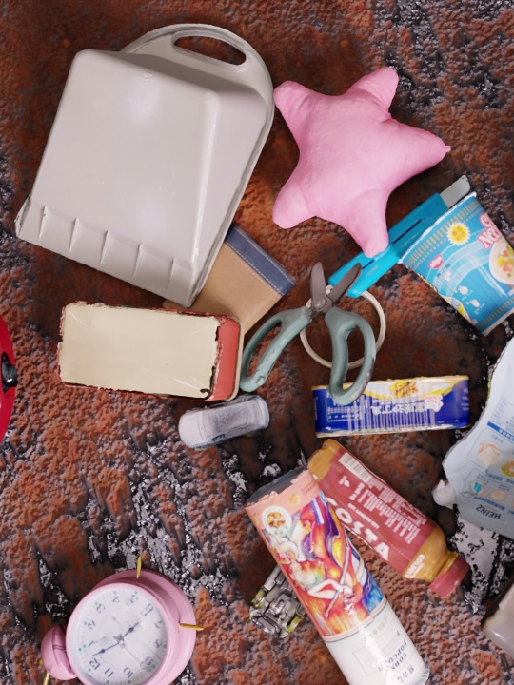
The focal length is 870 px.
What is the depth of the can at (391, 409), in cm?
82.1
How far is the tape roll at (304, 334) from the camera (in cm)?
86.8
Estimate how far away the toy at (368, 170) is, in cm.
86.2
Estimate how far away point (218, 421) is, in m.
0.84
